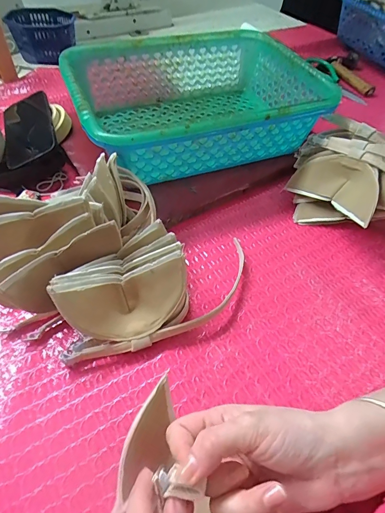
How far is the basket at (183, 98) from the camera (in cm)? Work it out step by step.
Edges: (78, 120), (339, 88)
Actual size: about 41.2 cm
Size in pixels = sqrt((339 - 78)^2 + (120 - 88)^2) = 263 px
Focal length: about 340 px
Distance from the camera = focal length * actual size / size in pixels = 340 * 41.2 / 263 = 53.3 cm
